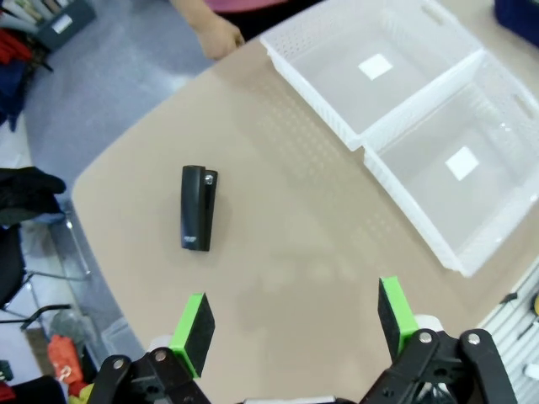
How far does the black stapler extend at its longest, in centimetres? Answer: 11.3
How far back from the lens is the black stapler, in centimetres? Answer: 39.4
